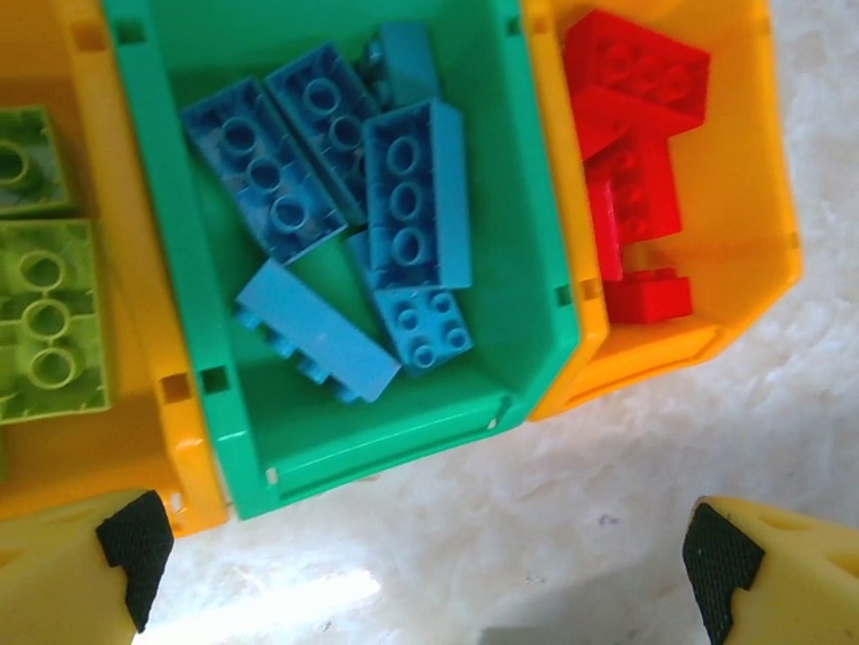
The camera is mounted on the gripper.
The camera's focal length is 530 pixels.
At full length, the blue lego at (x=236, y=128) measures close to 2.5 inches.
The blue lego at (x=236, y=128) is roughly 1.2 inches across.
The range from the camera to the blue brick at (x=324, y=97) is 8.0 inches.
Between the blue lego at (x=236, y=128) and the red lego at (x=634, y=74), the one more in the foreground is the blue lego.
